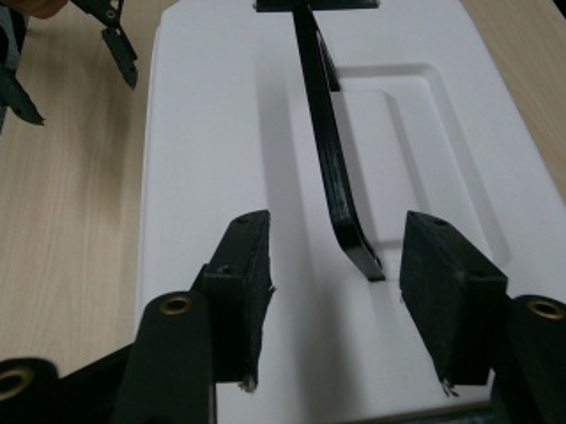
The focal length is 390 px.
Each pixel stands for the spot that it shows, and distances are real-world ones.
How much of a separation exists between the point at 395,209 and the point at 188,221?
0.09m

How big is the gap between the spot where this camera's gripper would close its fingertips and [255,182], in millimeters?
57

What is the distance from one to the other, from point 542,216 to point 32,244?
33.4cm

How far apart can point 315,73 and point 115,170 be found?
0.24 metres

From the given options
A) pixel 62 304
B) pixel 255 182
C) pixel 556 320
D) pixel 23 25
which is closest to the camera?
pixel 556 320

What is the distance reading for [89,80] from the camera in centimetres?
37.8

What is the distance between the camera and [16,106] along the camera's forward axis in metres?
0.25

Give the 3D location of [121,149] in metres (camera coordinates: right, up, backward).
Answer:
(-0.141, 0.055, -0.341)

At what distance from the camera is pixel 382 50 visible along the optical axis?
199mm

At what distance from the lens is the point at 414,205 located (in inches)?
6.38

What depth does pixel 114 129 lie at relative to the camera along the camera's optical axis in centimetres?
35.1

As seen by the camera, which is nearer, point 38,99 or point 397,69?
point 397,69

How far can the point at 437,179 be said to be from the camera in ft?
0.56

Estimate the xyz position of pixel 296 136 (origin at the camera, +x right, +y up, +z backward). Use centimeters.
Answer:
(0.6, 3.4, -17.2)

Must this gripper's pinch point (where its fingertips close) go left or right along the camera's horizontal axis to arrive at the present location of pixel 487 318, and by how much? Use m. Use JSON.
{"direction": "right", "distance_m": 0.024}

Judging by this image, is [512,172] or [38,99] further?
[38,99]

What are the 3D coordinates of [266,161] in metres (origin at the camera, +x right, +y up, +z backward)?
(-0.007, 0.022, -0.166)

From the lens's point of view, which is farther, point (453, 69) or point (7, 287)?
point (7, 287)

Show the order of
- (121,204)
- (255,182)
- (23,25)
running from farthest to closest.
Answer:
(23,25)
(121,204)
(255,182)

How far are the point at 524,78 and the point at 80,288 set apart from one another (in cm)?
46.3

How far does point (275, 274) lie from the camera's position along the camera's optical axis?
14.3cm

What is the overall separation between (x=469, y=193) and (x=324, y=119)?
8.1cm

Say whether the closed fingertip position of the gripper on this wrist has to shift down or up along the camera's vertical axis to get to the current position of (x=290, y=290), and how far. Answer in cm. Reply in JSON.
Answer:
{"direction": "down", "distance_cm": 2.2}

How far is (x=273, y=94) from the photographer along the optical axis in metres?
0.18

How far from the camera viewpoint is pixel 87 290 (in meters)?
0.28

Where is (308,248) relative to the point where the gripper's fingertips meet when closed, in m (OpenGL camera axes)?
(-0.003, -0.007, -0.035)

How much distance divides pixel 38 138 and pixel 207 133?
0.25 metres
